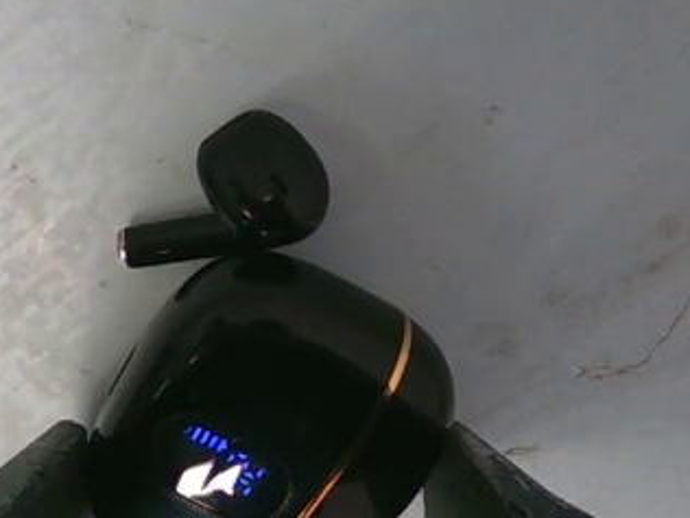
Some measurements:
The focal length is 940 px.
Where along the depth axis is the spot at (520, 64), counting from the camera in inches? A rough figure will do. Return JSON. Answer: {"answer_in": 5}
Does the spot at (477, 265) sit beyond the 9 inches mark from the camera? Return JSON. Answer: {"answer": false}
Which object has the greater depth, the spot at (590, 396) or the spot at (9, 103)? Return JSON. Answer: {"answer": "spot at (590, 396)"}
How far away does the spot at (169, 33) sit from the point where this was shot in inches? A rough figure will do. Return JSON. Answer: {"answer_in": 5}
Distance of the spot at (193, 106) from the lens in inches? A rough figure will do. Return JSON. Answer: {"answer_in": 5}
